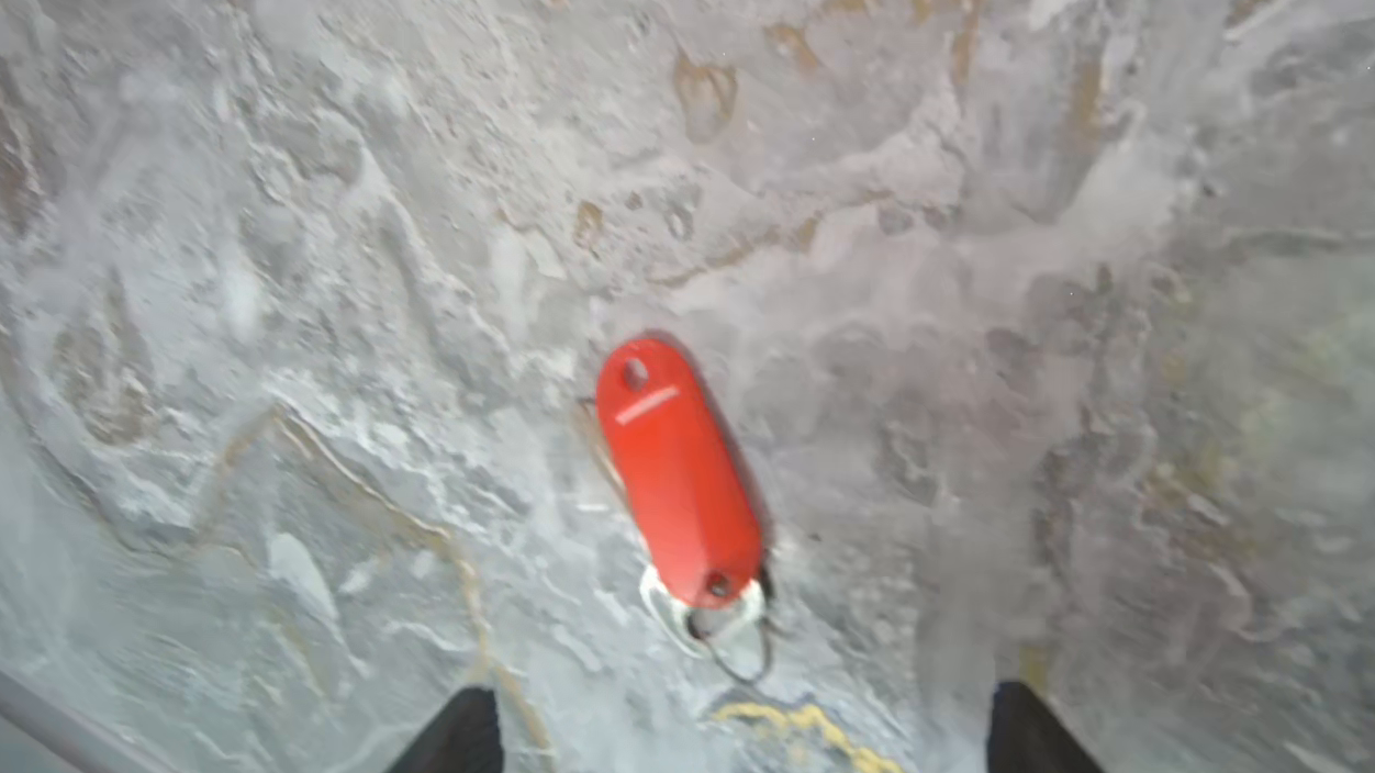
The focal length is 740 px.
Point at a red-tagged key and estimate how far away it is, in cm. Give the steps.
Location: (689, 502)
Opposite edges: (627, 493), (729, 453)
Size in pixels = sqrt((729 - 627)**2 + (493 - 453)**2) = 110 px
Actual size ~ 2.2 cm
Distance from the camera = focal length * actual size / size in pixels = 740 * 2.2 / 110 = 14.8 cm
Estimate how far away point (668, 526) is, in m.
0.138
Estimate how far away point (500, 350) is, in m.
0.160
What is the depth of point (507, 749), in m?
0.164
